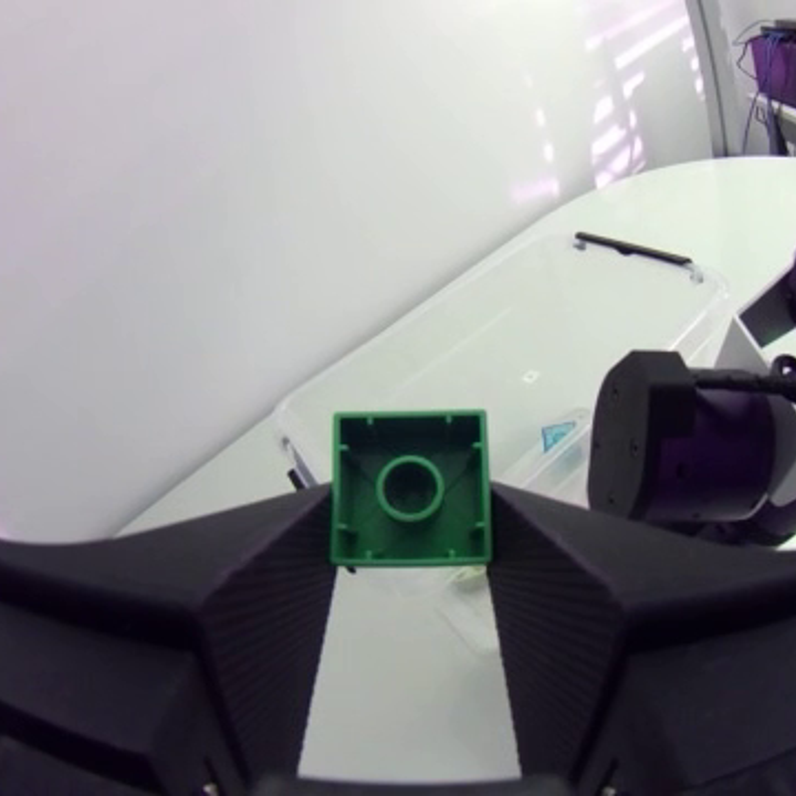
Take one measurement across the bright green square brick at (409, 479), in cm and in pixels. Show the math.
Real size ≈ 3.4 cm
Endpoints: (407, 411), (412, 566)
Apparent size = √((412 - 407)² + (566 - 411)²) = 155 px
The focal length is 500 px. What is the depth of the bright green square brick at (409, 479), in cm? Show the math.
Distance from the camera = focal length × real size / apparent size = 500 × 3.4 / 155 = 11.0 cm
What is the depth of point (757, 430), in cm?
14.2
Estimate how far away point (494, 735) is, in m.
0.266
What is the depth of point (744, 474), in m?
0.141
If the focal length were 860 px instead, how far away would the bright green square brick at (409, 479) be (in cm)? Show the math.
Distance from the camera = focal length × real size / apparent size = 860 × 3.4 / 155 = 18.9 cm
